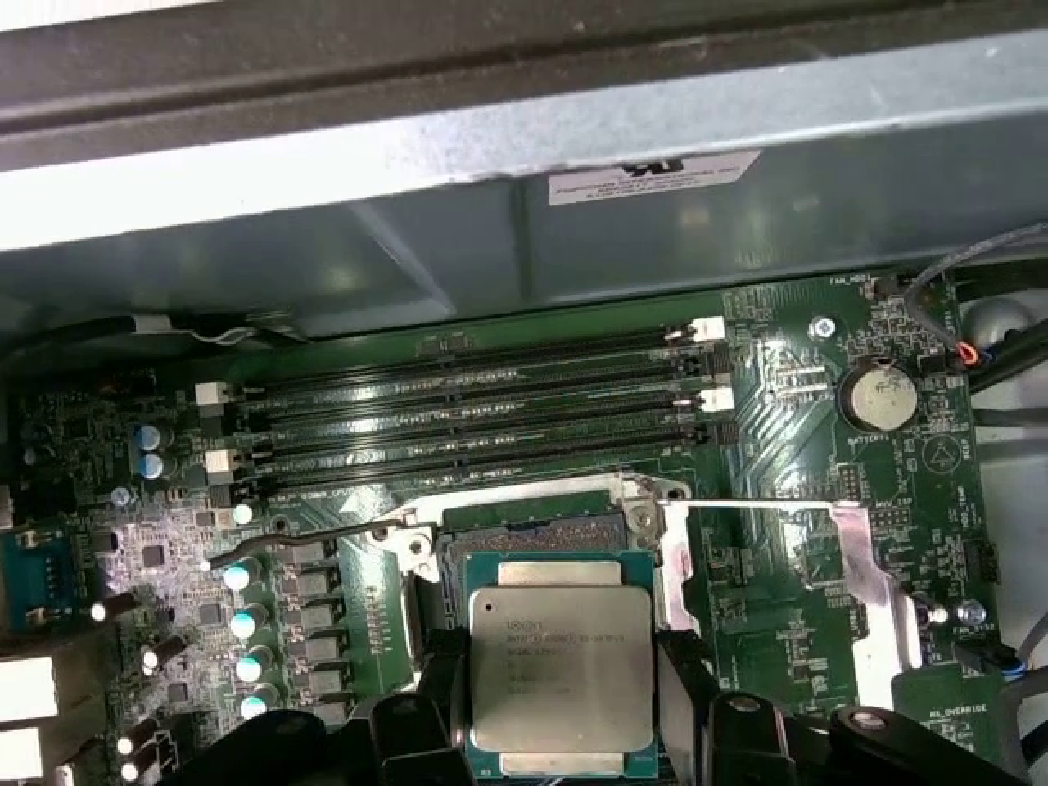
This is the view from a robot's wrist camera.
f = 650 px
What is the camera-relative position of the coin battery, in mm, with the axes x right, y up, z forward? 109, 1, 197
